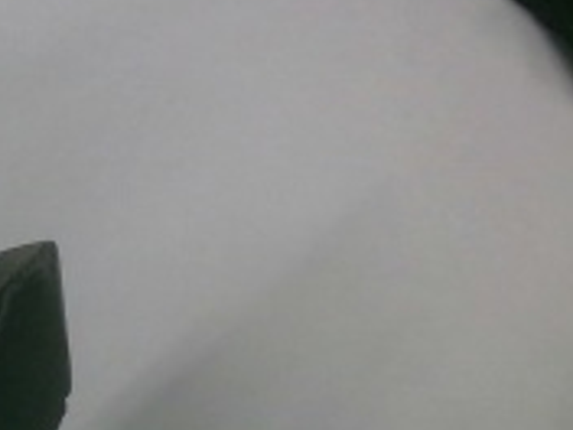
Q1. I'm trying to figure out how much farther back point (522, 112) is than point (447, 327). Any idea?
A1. Depth difference is 0.044 metres.

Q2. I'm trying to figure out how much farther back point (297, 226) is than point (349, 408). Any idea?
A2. Depth difference is 0.022 metres.

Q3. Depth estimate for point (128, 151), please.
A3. Around 0.166 metres.

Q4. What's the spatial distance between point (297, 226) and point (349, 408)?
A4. It comes to 0.044 metres.

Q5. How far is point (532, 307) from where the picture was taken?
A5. Looks like 0.167 metres.

